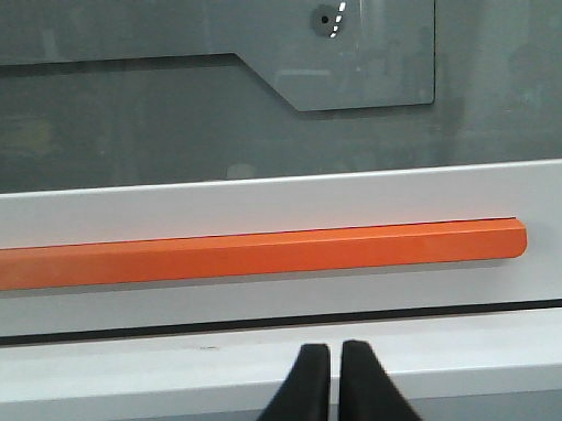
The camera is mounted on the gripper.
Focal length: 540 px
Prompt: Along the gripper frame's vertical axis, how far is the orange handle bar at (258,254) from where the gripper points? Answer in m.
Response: Down 0.066m.

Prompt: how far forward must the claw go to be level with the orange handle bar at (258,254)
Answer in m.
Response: Roughly 0.239m.

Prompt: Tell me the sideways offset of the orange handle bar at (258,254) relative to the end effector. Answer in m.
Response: Left 0.049m.

